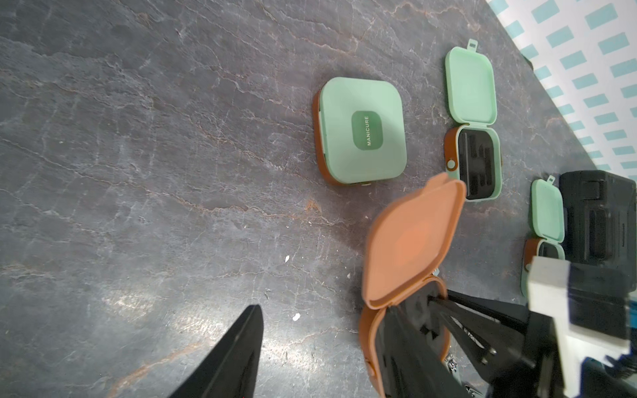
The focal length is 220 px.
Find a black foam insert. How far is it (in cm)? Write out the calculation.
Position in the image: (476, 167)
Endpoints: (475, 130), (478, 198)
Size in pixels = sqrt((478 - 475)**2 + (198 - 130)**2) = 68 px
True size ~ 10.0 cm
Distance from the camera = focal length * true size / size in pixels = 220 * 10.0 / 68 = 32.4 cm
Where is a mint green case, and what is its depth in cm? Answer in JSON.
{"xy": [361, 123], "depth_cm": 24.5}
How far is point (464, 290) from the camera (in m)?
0.343
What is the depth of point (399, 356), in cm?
7.7
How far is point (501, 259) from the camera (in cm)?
38.4
